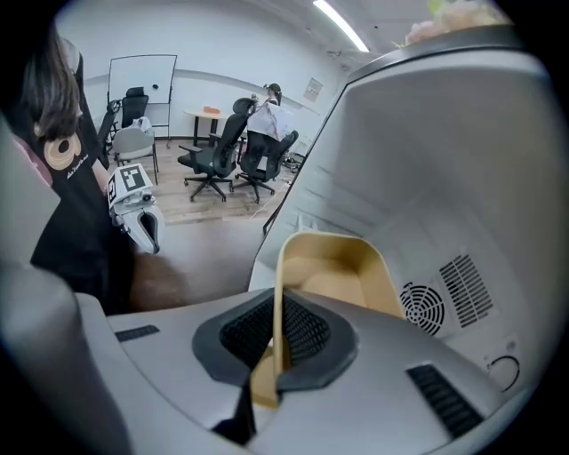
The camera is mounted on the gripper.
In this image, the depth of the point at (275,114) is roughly 0.985 m.
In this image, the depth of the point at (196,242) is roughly 0.393 m.
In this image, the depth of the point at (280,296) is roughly 0.101 m.
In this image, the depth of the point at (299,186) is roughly 0.210 m.
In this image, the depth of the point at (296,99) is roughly 2.704 m.
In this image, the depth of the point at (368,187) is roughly 0.191 m.
